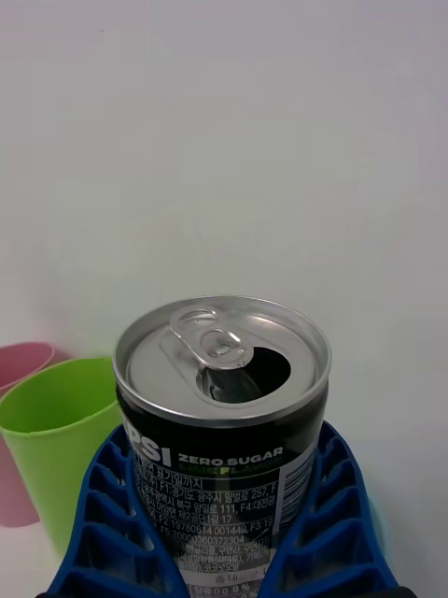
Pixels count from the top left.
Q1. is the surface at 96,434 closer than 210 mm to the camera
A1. no

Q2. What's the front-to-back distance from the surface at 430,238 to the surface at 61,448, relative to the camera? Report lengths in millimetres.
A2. The depth of the surface at 61,448 minus the depth of the surface at 430,238 comes out to 138 mm.

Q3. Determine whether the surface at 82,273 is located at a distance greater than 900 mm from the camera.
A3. no

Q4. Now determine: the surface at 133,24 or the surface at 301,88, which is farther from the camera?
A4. Looking at the surface at 133,24 and the surface at 301,88, the one further back is the surface at 133,24.

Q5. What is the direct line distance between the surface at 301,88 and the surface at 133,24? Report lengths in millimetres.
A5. As the crow flies, the surface at 301,88 to the surface at 133,24 is 176 mm.

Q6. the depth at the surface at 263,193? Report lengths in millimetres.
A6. The distance between the camera and the surface at 263,193 comes out to 300 mm.

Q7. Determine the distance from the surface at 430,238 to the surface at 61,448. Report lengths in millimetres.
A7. The 3D distance between the surface at 430,238 and the surface at 61,448 comes to 388 mm.

